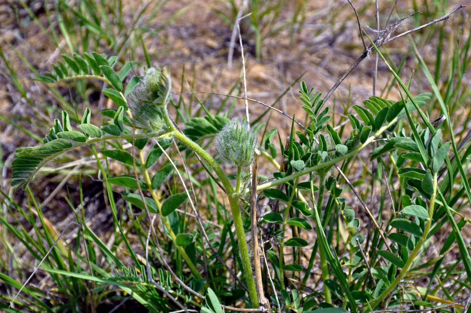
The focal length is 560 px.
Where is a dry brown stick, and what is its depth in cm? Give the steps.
Location: (382, 41)
Endpoints: (319, 110), (461, 4)
Apparent size = sqrt((461 - 319)^2 + (110 - 4)^2) = 177 px
Real size: about 11.5 cm
Distance = focal length * real size / apparent size = 560 * 11.5 / 177 = 36.4 cm
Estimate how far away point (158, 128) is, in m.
0.32
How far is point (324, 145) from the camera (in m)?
0.34
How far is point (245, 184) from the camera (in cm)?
33.2
